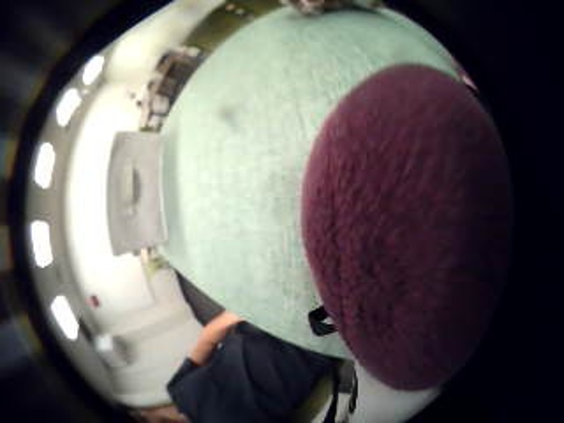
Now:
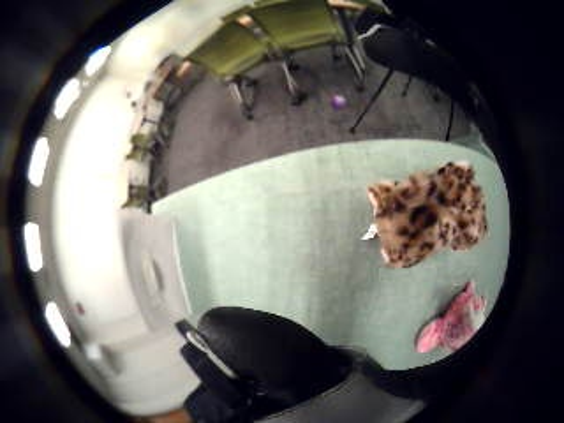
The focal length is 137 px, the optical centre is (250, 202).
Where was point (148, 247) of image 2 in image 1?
[130, 156]
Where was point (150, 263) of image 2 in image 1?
[128, 171]
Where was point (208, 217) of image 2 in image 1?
[184, 102]
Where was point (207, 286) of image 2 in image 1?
[175, 178]
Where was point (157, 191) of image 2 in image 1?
hidden
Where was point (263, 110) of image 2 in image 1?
hidden
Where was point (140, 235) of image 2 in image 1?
[124, 144]
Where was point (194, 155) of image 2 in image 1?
hidden
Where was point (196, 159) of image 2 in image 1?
hidden
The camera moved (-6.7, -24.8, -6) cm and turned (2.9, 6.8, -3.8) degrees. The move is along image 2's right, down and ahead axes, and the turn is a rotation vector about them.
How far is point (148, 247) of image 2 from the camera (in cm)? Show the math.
Match in image 1: (130, 156)
Lens distortion: too large to triangulate
Depth ≈ 29.7 cm
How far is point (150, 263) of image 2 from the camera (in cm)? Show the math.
Match in image 1: (128, 171)
Lens distortion: too large to triangulate
Depth ≈ 28.9 cm
